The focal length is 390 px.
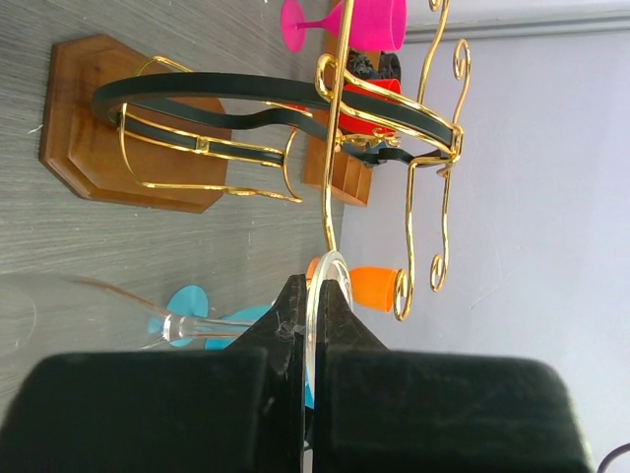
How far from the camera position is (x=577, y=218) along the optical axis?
751 mm

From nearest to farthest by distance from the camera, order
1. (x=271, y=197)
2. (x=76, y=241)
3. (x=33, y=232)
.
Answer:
(x=33, y=232) < (x=76, y=241) < (x=271, y=197)

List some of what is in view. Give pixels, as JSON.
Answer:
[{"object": "wine glass rack", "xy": [333, 148]}, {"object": "clear wine glass", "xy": [175, 326]}]

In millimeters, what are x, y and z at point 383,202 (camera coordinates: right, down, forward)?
(162, -84, 913)

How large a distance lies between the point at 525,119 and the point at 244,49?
595 mm

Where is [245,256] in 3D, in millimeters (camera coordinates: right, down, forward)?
(-102, 27, 567)

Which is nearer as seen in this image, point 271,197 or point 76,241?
point 76,241

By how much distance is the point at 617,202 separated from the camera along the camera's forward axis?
722 millimetres

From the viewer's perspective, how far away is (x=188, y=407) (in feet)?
0.101

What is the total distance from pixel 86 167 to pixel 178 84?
173 millimetres

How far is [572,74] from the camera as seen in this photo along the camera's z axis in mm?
742

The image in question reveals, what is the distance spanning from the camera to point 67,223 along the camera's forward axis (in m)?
0.319

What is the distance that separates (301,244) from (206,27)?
40.4cm

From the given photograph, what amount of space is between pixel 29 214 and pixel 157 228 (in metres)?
0.128

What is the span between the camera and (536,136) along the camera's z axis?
0.774 meters

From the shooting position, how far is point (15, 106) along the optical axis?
0.273 metres

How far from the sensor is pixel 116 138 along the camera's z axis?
33.2cm

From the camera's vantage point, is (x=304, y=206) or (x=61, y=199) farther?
(x=304, y=206)
